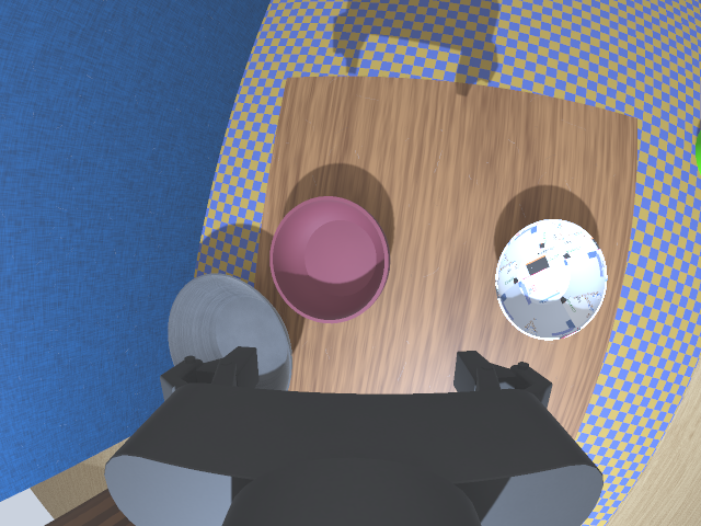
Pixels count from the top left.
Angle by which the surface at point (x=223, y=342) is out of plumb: 89 deg
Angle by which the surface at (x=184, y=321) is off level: 62 deg
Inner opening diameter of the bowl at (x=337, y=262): 119mm
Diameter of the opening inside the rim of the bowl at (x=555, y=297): 107mm
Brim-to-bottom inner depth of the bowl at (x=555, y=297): 38mm
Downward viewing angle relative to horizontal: 72 deg
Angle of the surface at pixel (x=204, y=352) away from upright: 32 deg
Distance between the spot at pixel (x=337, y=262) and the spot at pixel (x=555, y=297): 235mm
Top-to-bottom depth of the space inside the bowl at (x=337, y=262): 41mm
